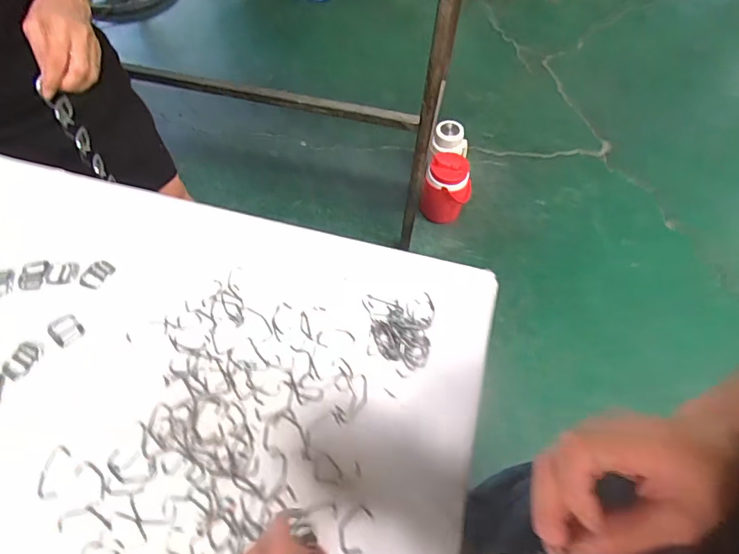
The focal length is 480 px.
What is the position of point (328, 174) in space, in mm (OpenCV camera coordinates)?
(-133, -335, 1577)

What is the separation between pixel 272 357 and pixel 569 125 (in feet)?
5.398

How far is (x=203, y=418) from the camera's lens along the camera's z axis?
0.414m

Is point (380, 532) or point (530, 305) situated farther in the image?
point (530, 305)

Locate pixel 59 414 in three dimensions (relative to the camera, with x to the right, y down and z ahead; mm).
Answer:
(-265, 117, 412)

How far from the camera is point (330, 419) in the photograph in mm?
419

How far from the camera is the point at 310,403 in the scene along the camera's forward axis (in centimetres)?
42.5

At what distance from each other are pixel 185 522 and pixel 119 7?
7.773 ft

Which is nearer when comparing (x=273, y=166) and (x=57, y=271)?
(x=57, y=271)

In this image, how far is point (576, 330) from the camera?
4.381 ft

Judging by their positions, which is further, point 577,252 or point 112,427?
point 577,252

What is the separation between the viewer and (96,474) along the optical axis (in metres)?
0.391

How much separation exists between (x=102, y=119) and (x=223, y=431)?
721 mm

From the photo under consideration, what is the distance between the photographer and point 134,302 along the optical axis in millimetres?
471

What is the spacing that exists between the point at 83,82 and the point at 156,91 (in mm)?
1241

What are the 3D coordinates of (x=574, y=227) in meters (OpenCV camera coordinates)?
(0.642, -0.155, 1.505)

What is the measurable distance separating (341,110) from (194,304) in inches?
36.90

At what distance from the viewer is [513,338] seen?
1309 millimetres

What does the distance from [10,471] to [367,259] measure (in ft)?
1.167

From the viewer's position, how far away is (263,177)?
1.596 metres

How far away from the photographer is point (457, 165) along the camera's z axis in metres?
1.351

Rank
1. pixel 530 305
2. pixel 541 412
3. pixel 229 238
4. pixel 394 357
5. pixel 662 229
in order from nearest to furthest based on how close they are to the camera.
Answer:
pixel 394 357 → pixel 229 238 → pixel 541 412 → pixel 530 305 → pixel 662 229

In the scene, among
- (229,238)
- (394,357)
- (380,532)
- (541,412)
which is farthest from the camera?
(541,412)
